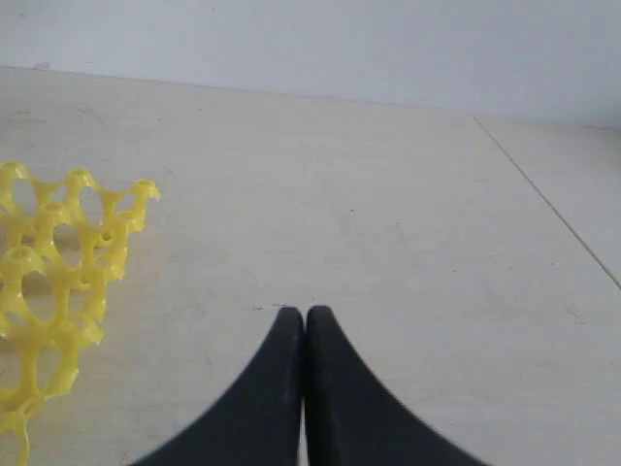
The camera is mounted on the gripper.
Please tell me the depth of the surface at [316, 356] as seen from the camera. No need to be exact. That's 0.09 m.
Could you estimate how far the surface at [167, 243] is from the camera? No need to be exact. It's 0.39 m away.
Any idea how far the surface at [81, 67] is from the surface at [384, 409]? No need to be exact. Just about 0.65 m.
Checking: how far is the surface at [597, 230] from my camera right now? No need to be exact. That's 0.50 m.
Please tell me the depth of the surface at [81, 67] as seen from the camera. No need to be exact. About 0.61 m from the camera.
Tell me the distance from the camera to the surface at [90, 144]. No need to be exact. 0.48 m or so.
Could you estimate how far the surface at [384, 409] is from the camera? No need to be exact. Around 0.07 m.
how far is it the surface at [316, 356] to the surface at [113, 200]
No need to be exact. Around 0.31 m.
